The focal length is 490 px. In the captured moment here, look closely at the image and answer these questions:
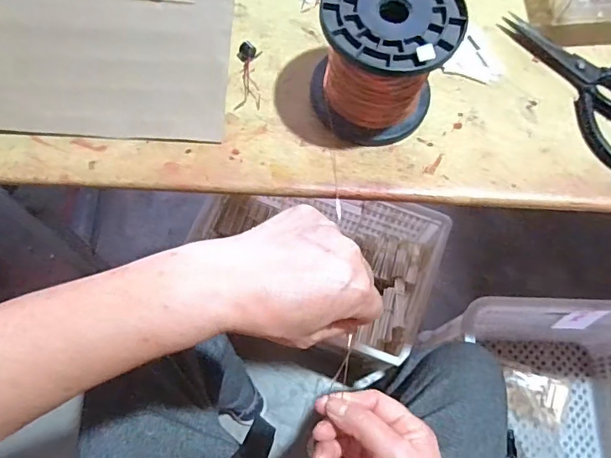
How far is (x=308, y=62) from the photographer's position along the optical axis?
429mm

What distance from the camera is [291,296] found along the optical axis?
0.273 m

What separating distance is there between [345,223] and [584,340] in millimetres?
573

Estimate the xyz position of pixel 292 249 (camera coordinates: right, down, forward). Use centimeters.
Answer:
(-0.8, 1.3, 28.6)

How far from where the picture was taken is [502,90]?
430mm

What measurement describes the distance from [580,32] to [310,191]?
0.283 meters

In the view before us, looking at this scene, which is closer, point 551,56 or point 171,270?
point 171,270

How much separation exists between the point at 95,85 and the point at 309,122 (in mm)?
177

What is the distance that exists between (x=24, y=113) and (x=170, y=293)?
239 mm

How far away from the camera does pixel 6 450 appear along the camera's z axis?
92.2cm

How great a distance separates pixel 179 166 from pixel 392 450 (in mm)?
257

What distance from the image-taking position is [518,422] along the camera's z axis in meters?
1.027

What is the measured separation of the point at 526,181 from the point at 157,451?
0.429 metres

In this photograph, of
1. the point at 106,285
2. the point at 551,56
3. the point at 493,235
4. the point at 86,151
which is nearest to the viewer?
the point at 106,285

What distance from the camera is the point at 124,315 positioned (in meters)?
0.246

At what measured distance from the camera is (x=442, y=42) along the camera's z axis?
0.333 m

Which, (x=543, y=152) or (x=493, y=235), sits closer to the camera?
(x=543, y=152)

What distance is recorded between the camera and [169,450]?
48.5 cm

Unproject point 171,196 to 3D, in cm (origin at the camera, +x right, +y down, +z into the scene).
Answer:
(-32.7, -7.6, 118.5)

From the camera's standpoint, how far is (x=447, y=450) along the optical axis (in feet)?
1.736

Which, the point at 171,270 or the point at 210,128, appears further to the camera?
the point at 210,128

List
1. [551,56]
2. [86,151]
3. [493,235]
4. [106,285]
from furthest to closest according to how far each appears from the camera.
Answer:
1. [493,235]
2. [551,56]
3. [86,151]
4. [106,285]

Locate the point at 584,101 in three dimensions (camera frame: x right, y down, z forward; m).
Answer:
(0.228, -0.103, 0.425)
